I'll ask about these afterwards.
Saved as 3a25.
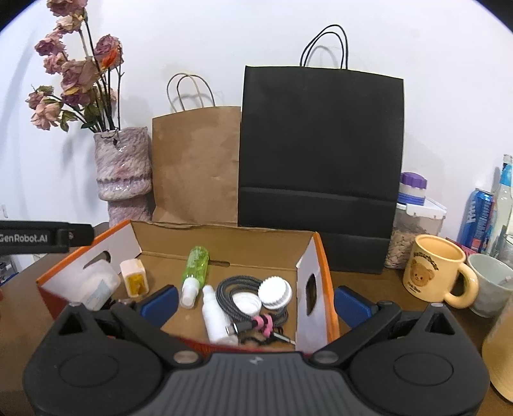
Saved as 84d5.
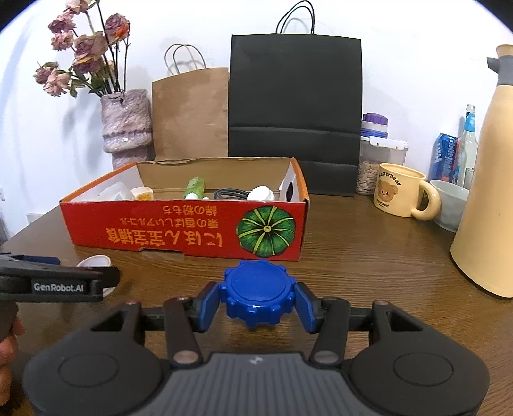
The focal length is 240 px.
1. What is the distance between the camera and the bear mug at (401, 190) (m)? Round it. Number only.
0.35
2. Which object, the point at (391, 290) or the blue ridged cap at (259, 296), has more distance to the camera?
point at (391, 290)
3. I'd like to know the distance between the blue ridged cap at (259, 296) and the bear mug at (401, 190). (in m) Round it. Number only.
0.34
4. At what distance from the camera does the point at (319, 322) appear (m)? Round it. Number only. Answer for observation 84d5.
0.10
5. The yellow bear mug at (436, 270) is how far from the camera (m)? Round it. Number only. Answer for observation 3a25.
0.27
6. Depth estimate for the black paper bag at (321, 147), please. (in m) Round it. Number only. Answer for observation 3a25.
0.33
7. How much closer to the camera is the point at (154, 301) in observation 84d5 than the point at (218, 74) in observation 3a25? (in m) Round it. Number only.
0.21
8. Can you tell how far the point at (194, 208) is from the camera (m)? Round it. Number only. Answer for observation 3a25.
0.44
